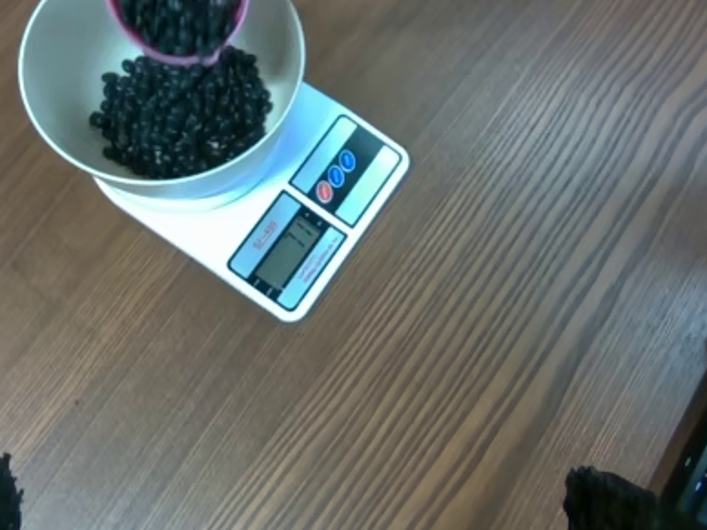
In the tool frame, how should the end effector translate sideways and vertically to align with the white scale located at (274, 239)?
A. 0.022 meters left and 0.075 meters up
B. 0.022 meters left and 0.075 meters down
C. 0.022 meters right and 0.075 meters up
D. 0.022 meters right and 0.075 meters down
B
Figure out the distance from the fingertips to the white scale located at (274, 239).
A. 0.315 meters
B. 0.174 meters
A
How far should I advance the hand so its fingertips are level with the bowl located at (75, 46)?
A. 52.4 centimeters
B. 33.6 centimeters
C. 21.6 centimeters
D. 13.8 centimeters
B
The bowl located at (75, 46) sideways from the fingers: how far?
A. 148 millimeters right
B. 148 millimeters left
B
